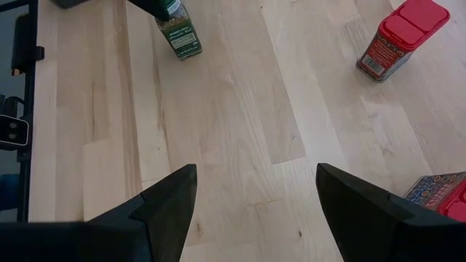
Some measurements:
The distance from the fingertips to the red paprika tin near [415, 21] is 28 cm.
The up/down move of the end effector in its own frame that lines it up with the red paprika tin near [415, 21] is 8 cm up.
